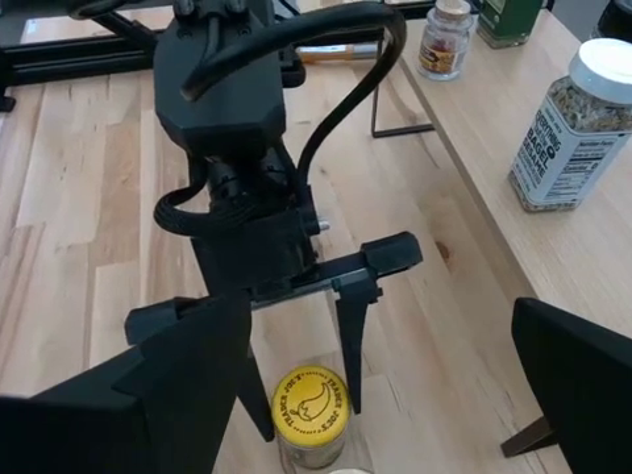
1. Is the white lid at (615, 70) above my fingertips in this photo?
yes
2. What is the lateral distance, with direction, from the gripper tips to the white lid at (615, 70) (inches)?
right: 5.2 inches
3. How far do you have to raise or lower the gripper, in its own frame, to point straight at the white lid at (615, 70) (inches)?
up: 2.4 inches
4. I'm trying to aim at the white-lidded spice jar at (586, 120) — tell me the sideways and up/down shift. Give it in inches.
right: 5.0 inches, up: 1.4 inches
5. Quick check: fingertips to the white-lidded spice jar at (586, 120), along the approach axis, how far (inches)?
approx. 6.1 inches
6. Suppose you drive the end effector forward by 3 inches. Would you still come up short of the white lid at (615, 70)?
yes
